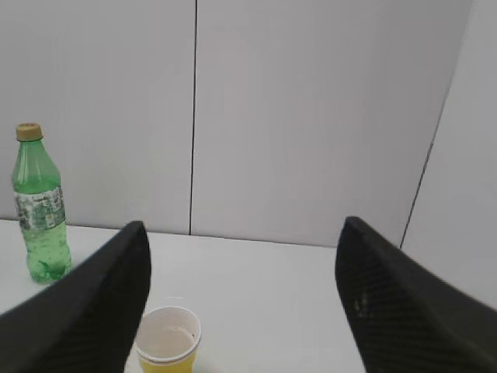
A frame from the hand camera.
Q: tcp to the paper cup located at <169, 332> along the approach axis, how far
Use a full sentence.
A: Measured along the approach axis, the fingertips are short of the paper cup located at <169, 332> by 21.8 cm.
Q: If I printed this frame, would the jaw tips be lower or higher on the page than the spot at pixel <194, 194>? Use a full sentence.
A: The jaw tips are lower in the frame.
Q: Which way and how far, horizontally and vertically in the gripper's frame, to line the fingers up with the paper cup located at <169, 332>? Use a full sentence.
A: It's 8.2 cm to the left and 26.5 cm down in the gripper's frame.
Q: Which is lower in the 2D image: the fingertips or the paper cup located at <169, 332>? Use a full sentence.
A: In the 2D image, the paper cup located at <169, 332> appears lower than the fingertips.
